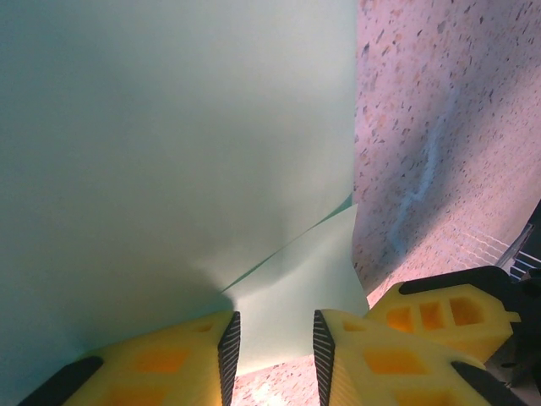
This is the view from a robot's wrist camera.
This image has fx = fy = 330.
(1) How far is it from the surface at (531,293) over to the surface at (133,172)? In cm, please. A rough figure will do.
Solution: roughly 14 centimeters
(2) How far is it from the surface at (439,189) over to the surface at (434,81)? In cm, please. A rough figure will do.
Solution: roughly 7 centimeters
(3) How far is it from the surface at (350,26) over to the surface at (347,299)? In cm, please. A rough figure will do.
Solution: roughly 10 centimeters
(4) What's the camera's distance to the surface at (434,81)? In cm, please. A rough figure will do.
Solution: roughly 11 centimeters
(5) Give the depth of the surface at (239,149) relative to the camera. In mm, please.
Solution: roughly 68 millimeters
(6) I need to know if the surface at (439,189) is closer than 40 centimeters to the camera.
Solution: yes
